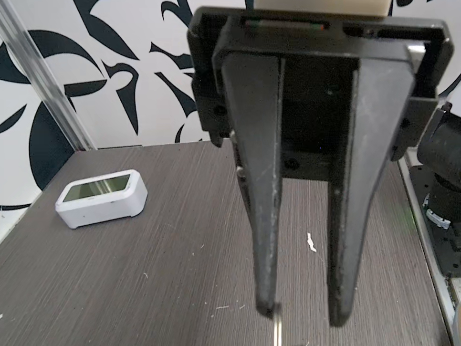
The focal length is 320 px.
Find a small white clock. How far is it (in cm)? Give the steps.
Pixel: (108, 196)
Edge pixels: (96, 176), (105, 220)
Size in the image = sqrt((105 - 96)^2 + (220 - 176)^2) = 45 px
Real size: about 8.1 cm
Depth = focal length * real size / size in the image = 320 * 8.1 / 45 = 57.6 cm
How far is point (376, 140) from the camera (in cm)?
10.4
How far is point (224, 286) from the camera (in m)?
0.438
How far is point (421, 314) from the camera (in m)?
0.371
